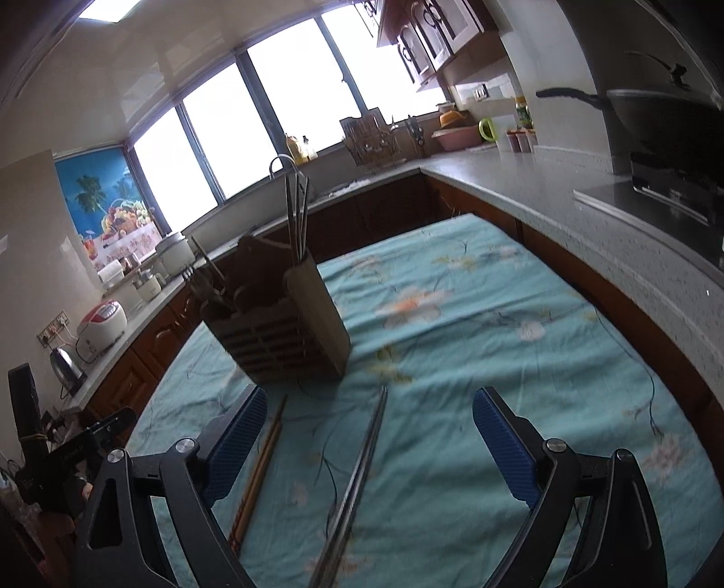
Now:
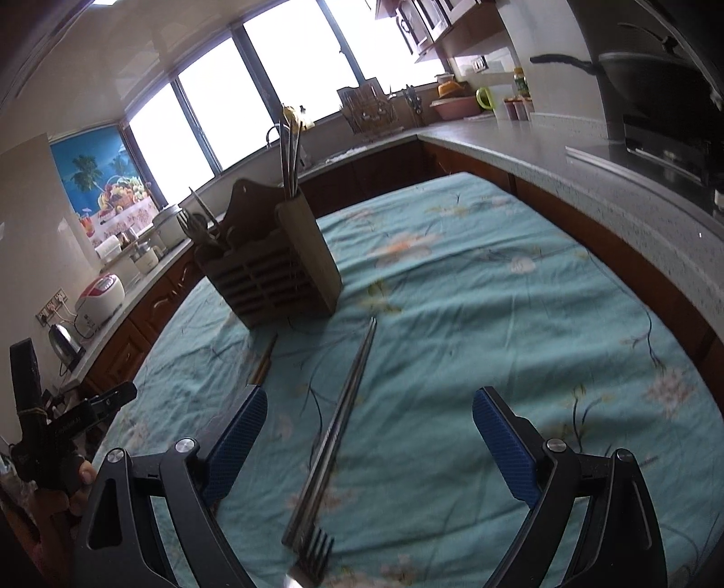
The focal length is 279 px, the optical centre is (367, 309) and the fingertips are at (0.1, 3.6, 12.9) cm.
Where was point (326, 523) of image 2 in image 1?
[344, 585]
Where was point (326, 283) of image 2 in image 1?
[335, 349]
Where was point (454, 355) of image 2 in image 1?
[464, 431]
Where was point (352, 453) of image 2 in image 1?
[367, 524]
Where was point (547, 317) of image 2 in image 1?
[555, 389]
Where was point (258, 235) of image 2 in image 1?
[265, 302]
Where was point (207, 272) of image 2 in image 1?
[213, 329]
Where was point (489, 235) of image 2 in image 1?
[498, 295]
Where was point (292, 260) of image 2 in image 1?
[300, 328]
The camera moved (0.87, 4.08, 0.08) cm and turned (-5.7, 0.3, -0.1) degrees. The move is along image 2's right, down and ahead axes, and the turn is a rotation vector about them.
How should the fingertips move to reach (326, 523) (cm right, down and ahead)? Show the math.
Same point in image 1: (344, 585)
Lens distortion: significant, but it mostly cancels in the depth
Corrected for the turn = (344, 585) rotated by (5.7, -0.3, 0.1) degrees = (344, 535)
Shift in x = 344 − 326 = 18 px
Pixels from centre = 344 − 367 = -23 px
Depth = (focal length × move right − pixels from centre × move ahead) / shift = (279 × 0.87 − (-23) × 0.08) / 18 = (242.73 − (-1.84)) / 18 = 244.57 / 18 = 13.6 cm
Right of the camera ≈ -2.6 cm
Down from the camera ≈ 13.4 cm
From the fingertips = (right, down, depth) − fingertips = (-2.6, 13.4, 13.6) − (0.1, 3.6, 12.9) = (-2.7, 9.8, 0.7) cm
Between the fingers? no
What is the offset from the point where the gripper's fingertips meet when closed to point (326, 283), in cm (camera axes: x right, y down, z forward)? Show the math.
Same point in image 1: (335, 349)
Lens distortion: small
Corrected for the turn = (335, 349) rotated by (5.7, -0.3, 0.1) degrees = (334, 321)
Shift in y = 321 − 283 = 38 px
Pixels from centre = 321 − 309 = 12 px
Depth = (focal length × move down − pixels from centre × move ahead) / shift = (279 × 4.08 − 12 × 0.08) / 38 = (1138.32 − 0.96) / 38 = 1137.36 / 38 = 29.9 cm
Right of the camera = (x − centre x) × depth / focal length = (326 − 367) × 29.9 / 279 = -4.4 cm
Down from the camera = (y − centre y) × depth / focal length = (283 − 309) × 29.9 / 279 = -2.8 cm
From the fingertips = (right, down, depth) − fingertips = (-4.4, -2.8, 29.9) − (0.1, 3.6, 12.9) = (-4.5, -6.4, 17.0) cm
Between the fingers? no
